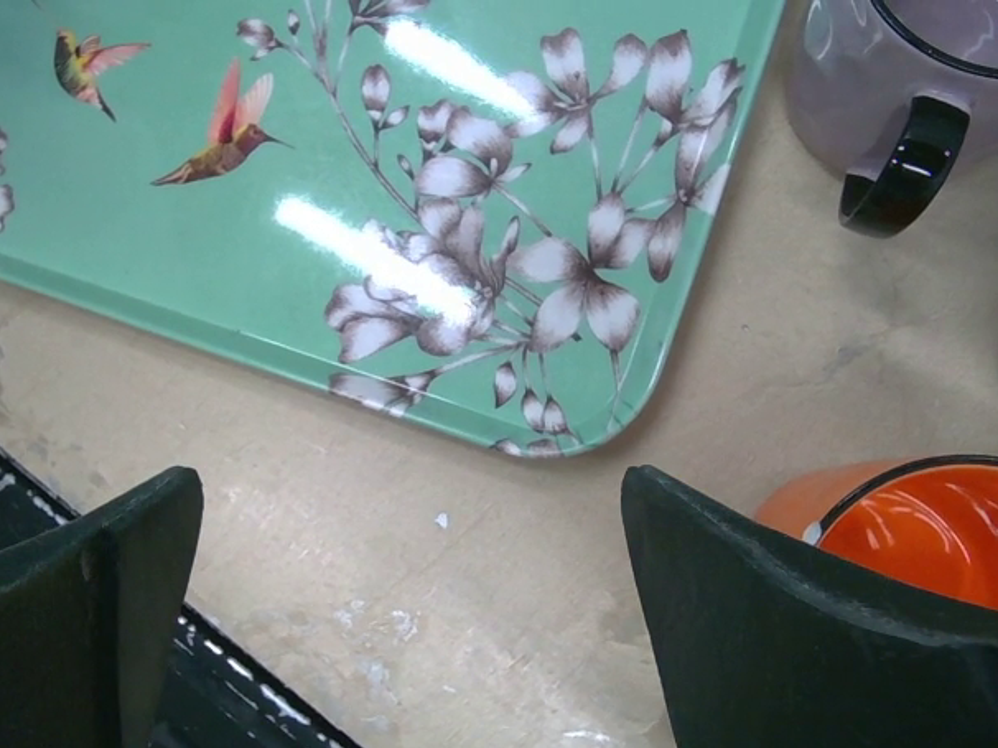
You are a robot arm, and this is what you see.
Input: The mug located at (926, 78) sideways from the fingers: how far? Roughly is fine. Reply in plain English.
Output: It's 14 cm right.
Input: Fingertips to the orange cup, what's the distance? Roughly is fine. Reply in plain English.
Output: Something like 21 cm.
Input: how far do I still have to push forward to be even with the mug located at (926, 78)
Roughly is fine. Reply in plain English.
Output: Estimated 11 cm.
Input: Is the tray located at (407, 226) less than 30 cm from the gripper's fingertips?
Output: Yes.
